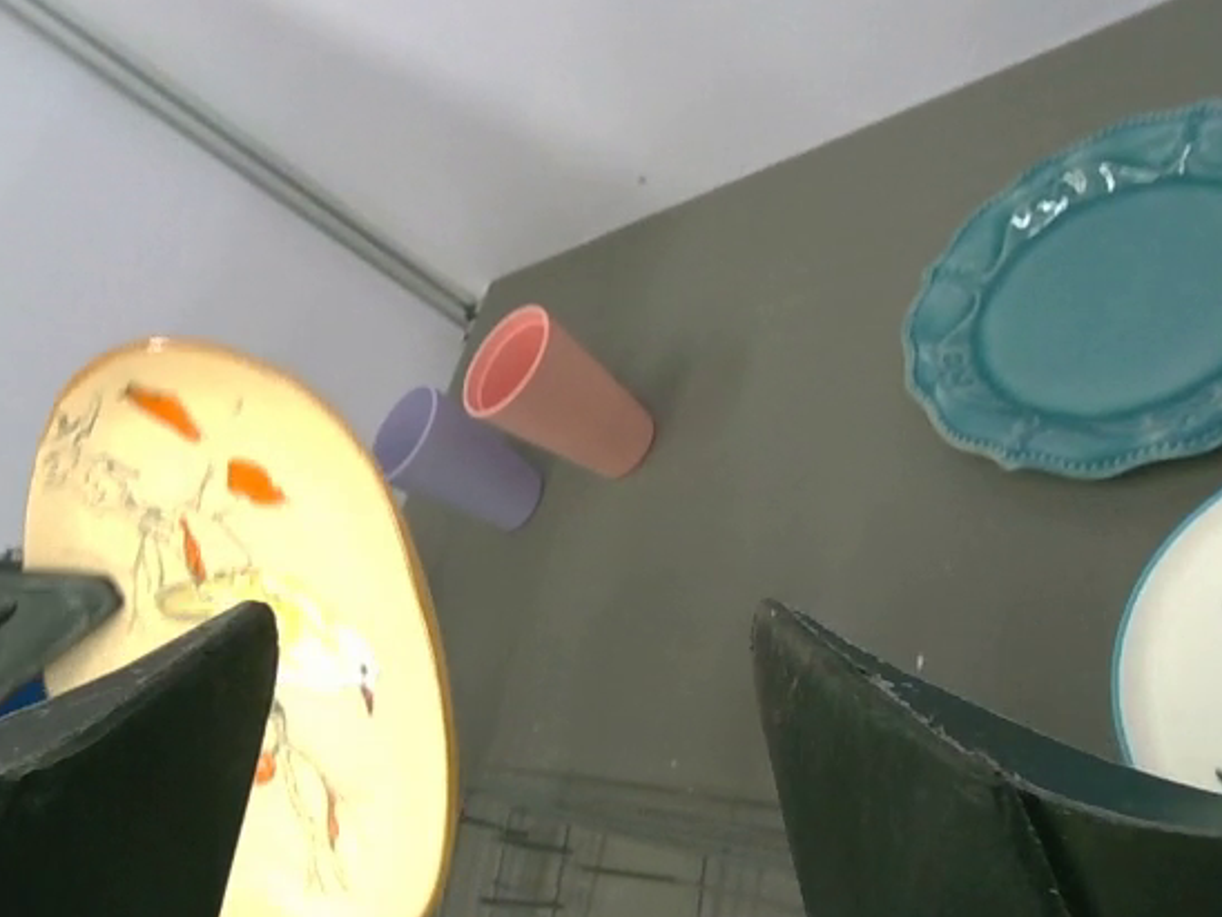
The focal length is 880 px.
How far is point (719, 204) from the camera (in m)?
0.735
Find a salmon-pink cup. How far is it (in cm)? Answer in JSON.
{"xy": [538, 384], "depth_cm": 58.3}
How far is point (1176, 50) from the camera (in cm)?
47.4
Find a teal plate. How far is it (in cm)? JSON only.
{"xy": [1078, 333], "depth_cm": 43.5}
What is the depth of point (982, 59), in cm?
56.2
